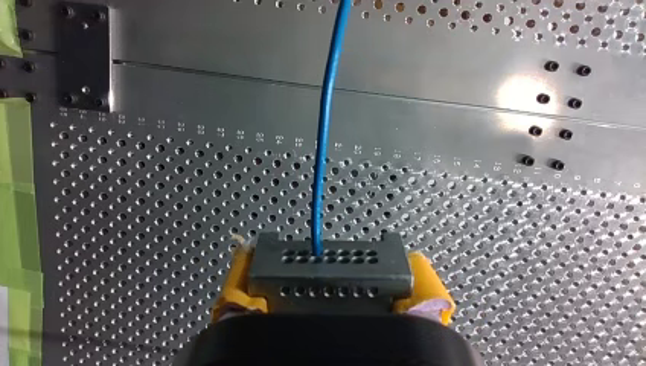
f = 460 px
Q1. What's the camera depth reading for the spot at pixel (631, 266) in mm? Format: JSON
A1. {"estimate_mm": 484}

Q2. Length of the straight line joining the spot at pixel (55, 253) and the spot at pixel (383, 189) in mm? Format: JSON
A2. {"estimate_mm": 367}

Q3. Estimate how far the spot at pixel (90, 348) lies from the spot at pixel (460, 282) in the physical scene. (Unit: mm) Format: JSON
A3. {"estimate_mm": 434}

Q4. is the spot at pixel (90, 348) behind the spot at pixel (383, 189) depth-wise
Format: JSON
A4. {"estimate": true}

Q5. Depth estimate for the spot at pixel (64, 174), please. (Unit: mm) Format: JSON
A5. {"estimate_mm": 485}

